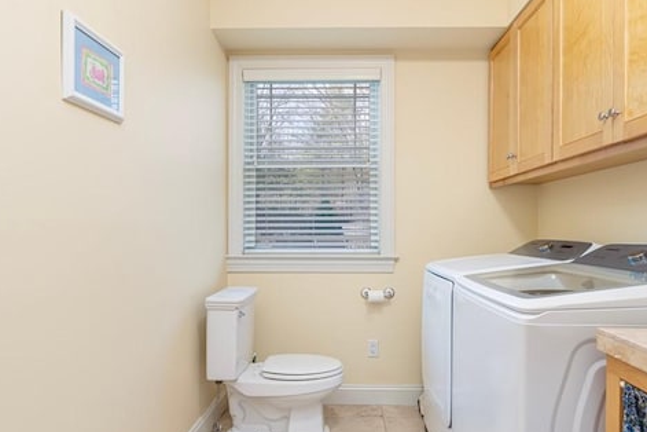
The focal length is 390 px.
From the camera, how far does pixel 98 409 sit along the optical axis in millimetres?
1203

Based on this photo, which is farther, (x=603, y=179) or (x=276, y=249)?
(x=276, y=249)

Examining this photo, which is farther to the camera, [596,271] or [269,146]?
[269,146]

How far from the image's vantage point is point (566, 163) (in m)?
1.64

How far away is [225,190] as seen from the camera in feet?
8.29

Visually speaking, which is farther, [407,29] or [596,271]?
[407,29]

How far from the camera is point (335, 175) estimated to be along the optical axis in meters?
2.53

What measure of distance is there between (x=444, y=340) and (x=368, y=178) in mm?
1215

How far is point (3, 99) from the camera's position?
922 millimetres

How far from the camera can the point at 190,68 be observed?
2004mm

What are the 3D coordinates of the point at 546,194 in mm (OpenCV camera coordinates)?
(1388, -129, 2353)

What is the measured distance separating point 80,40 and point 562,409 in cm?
166

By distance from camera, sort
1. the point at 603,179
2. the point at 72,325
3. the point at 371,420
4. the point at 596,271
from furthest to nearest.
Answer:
1. the point at 371,420
2. the point at 603,179
3. the point at 596,271
4. the point at 72,325

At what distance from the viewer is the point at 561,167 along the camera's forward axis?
1.69 metres

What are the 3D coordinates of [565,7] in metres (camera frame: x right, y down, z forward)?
(1.00, -0.86, 1.60)

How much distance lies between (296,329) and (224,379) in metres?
0.64

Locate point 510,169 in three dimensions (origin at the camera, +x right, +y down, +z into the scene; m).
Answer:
(1.04, -0.25, 2.11)

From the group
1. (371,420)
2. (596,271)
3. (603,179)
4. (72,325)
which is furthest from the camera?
(371,420)

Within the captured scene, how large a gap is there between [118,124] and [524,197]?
227 cm

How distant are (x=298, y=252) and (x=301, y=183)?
1.46ft

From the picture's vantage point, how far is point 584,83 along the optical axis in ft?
4.79

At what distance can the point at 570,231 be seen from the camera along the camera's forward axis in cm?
206

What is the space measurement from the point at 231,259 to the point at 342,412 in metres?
1.18
